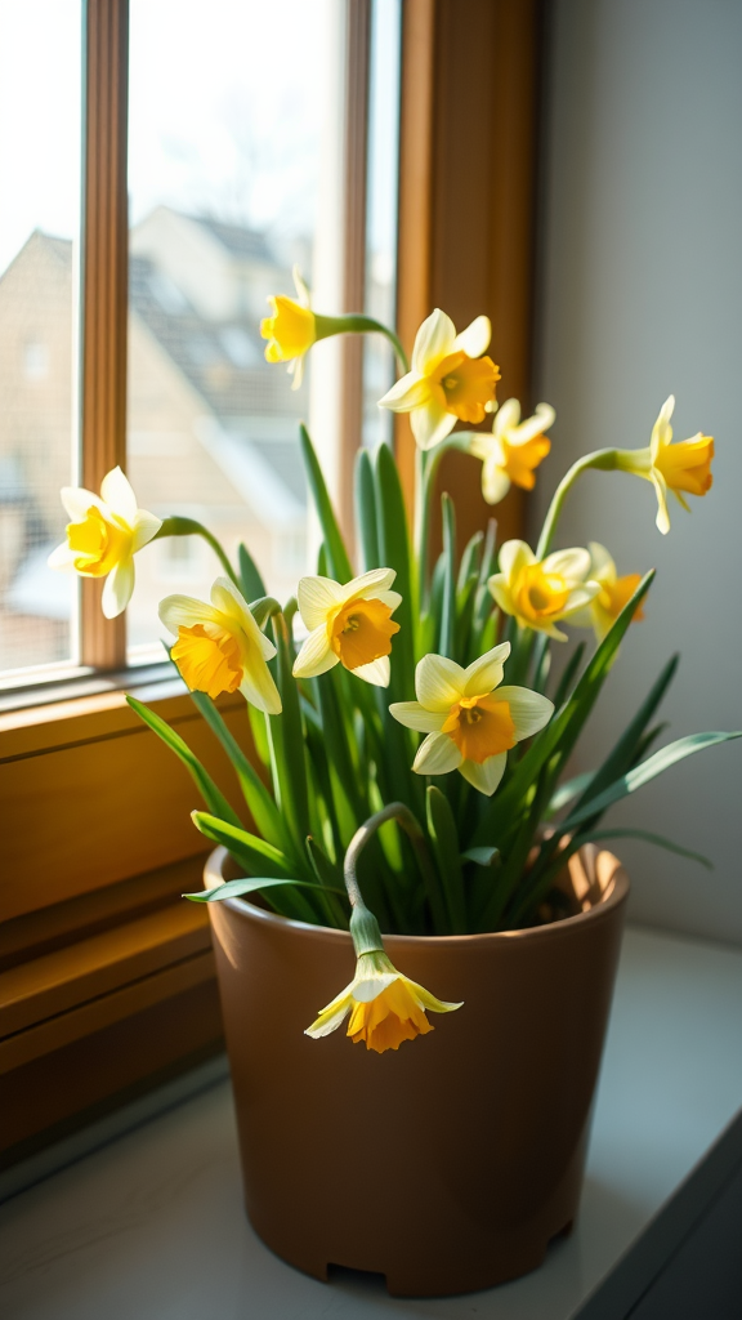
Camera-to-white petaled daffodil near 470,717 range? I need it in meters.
0.640 meters.
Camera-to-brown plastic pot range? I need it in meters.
0.663 meters.
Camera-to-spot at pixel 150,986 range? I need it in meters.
0.810 meters.
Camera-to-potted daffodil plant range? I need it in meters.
0.685 meters.
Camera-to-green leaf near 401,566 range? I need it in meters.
0.739 meters.
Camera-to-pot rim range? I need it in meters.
0.658 meters.
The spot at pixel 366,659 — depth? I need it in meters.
0.620 meters.
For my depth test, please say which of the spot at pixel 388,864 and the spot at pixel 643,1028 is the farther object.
The spot at pixel 643,1028.
